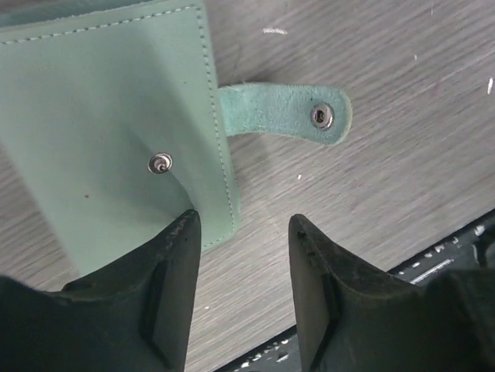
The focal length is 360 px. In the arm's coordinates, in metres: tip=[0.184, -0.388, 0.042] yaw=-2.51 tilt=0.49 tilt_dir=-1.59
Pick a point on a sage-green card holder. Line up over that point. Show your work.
Sage-green card holder: pixel (88, 66)
Spot straight below the gripper: (238, 208)
Offset right in the image ≈ -0.047 m
Offset up in the image ≈ 0.065 m
Image right, in the arm's axes = (cos(yaw), sin(yaw)) = (cos(-2.51), sin(-2.51)) = (-0.807, -0.590)
Image up, in the arm's axes = (-sin(yaw), cos(yaw)) = (0.590, -0.807)
Move = offset right * image right + offset up * image up = -0.047 * (-0.807, -0.590) + 0.065 * (0.590, -0.807) = (0.076, -0.025) m
New position = tip + move = (0.184, -0.388) + (0.076, -0.025) = (0.260, -0.413) m
Length of the move = sqrt(0.076^2 + (-0.025)^2) = 0.080 m
Lined up before moving (within 0.02 m)? 0.080 >= 0.02, so no
